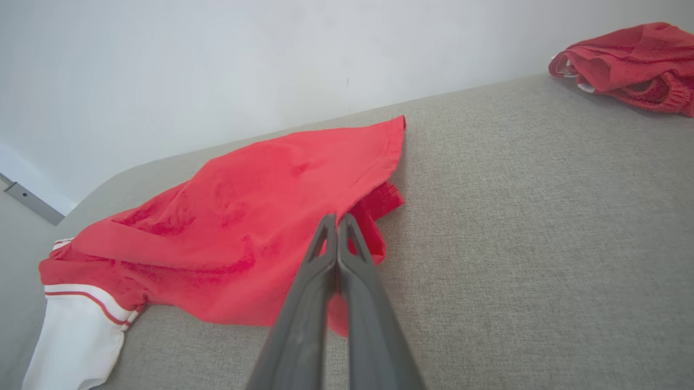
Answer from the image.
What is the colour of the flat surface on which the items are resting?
Grey
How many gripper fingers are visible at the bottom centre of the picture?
Two fingers
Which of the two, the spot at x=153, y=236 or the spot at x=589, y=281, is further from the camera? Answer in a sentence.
I think the spot at x=153, y=236.
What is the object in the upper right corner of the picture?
It is a crumpled red piece of fabric, apparently a garment.
